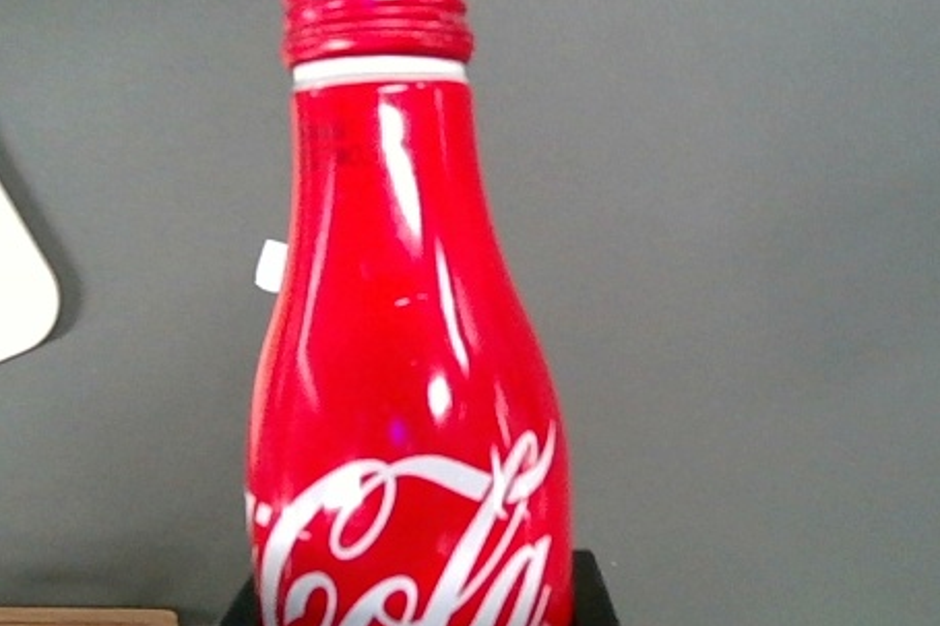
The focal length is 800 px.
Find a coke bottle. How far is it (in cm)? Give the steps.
Location: (408, 498)
Edge pixels: (258, 372), (543, 366)
Span in pixels = √((543 − 258)² + (372 − 366)²) = 285 px
Real span ≈ 4.1 cm
Distance = focal length × real span / span in pixels = 800 × 4.1 / 285 = 11.5 cm
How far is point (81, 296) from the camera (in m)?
0.450
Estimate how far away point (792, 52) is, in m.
0.447
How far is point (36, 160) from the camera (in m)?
0.428
